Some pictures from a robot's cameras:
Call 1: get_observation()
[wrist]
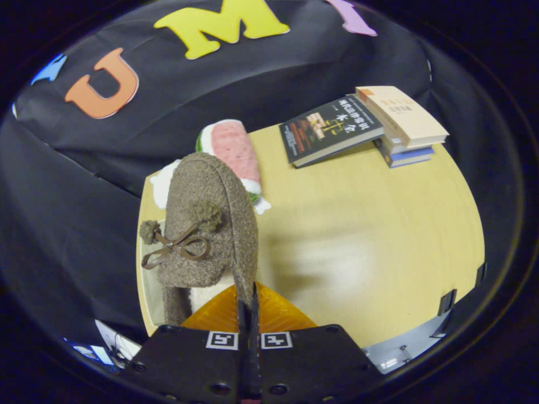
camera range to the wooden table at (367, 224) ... 36.7 cm
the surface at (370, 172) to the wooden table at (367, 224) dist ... 16.2 cm
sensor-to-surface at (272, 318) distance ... 8.2 cm
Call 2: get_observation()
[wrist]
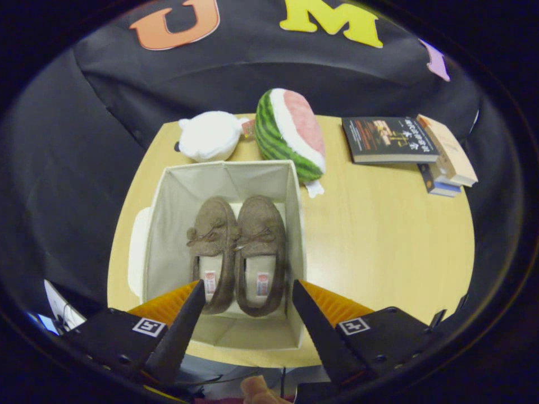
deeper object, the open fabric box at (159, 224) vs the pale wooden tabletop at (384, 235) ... the pale wooden tabletop
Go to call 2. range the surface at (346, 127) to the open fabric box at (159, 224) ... 53.3 cm
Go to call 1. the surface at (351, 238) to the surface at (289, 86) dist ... 61.2 cm
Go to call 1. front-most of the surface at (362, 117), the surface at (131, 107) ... the surface at (362, 117)
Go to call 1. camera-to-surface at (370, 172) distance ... 41.9 cm
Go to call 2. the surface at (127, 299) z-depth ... 28.2 cm
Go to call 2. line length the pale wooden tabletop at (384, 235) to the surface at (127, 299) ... 65.0 cm
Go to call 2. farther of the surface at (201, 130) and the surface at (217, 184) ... the surface at (201, 130)
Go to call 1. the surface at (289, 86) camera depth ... 53.3 cm
